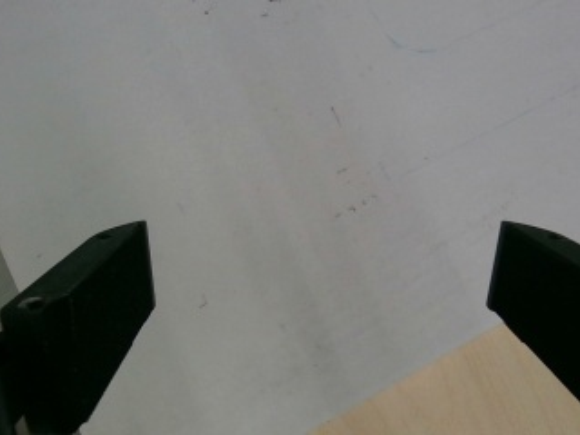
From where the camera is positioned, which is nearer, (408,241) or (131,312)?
(131,312)

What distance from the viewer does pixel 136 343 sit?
248 mm

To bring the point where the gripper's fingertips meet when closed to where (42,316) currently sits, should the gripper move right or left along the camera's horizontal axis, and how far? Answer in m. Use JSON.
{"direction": "left", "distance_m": 0.045}

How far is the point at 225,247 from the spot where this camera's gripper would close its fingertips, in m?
0.157

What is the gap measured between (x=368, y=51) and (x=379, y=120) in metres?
0.052

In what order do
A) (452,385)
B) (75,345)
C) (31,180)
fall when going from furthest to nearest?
(452,385) > (31,180) > (75,345)

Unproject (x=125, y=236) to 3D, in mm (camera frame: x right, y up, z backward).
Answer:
(-36, -4, -85)

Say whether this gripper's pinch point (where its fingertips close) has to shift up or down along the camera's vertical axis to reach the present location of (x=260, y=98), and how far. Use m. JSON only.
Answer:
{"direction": "up", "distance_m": 0.089}

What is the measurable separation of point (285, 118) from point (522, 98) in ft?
0.590

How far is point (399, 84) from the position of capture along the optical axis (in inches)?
11.29

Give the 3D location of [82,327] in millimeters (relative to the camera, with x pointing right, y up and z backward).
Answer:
(-37, -19, -68)

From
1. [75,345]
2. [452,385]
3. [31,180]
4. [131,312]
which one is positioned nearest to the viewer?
[75,345]

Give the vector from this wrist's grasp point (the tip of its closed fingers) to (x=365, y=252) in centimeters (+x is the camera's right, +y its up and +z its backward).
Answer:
(4.4, -1.8, -15.8)

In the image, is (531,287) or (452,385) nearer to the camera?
(531,287)

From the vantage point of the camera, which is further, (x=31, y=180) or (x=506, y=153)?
(x=506, y=153)

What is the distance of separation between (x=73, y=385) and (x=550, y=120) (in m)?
0.341

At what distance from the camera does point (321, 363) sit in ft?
0.848

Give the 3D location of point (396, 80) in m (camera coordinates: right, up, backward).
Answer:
(0.077, 0.100, -0.287)

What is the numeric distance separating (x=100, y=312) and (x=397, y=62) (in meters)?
0.276

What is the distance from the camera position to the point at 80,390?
0.068 m

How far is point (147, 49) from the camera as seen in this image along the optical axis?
0.270 m

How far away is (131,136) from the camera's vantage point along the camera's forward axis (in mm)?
263

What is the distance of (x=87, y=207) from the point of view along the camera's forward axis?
0.254 meters

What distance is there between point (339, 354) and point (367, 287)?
0.048 m

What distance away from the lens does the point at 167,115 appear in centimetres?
26.7

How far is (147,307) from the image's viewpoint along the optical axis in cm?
9.5

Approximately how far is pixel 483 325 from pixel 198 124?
24.0cm
